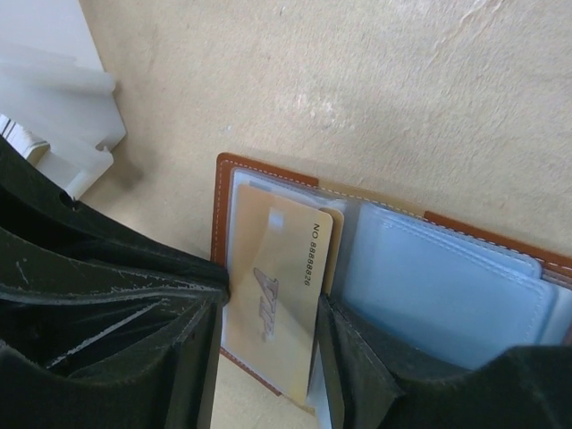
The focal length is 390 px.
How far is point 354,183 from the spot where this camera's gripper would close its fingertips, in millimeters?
52

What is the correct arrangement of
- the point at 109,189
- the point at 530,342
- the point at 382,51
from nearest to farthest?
the point at 530,342, the point at 382,51, the point at 109,189

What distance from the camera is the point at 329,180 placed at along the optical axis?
0.160 metres

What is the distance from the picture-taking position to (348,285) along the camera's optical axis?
0.479ft

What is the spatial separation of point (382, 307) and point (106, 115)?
7.61 inches

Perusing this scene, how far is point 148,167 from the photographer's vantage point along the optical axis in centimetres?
22.9

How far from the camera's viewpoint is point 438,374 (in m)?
0.065

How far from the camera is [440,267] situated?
0.410 ft

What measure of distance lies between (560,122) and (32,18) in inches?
10.17

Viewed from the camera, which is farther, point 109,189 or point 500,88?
point 109,189

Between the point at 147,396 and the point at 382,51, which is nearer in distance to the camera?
the point at 147,396

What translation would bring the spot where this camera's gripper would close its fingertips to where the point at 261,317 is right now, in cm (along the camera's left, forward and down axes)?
(0.5, 2.3, 1.7)

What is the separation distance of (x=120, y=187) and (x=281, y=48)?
0.464 feet

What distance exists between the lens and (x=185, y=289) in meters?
0.163

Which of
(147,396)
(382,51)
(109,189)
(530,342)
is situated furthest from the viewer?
(109,189)

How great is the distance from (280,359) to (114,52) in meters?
0.208

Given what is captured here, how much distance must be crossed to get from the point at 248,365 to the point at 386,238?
93mm

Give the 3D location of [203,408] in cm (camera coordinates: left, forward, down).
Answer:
(2.6, 11.8, 6.0)

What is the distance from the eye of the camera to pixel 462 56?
129 millimetres

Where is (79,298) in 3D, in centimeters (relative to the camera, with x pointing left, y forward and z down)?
(6.8, 12.4, 2.8)

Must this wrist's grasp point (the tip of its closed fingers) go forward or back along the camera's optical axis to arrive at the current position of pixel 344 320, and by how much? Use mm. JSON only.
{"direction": "back", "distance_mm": 36}

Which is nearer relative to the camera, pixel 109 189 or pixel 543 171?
pixel 543 171

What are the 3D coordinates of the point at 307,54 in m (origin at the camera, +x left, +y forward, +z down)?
(-0.009, 0.162, -0.066)

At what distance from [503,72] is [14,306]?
0.575ft

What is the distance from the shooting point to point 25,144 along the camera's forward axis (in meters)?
0.201

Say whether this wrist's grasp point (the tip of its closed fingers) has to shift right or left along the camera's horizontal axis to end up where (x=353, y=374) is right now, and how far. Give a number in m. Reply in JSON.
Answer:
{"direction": "right", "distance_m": 0.023}

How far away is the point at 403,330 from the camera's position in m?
0.134
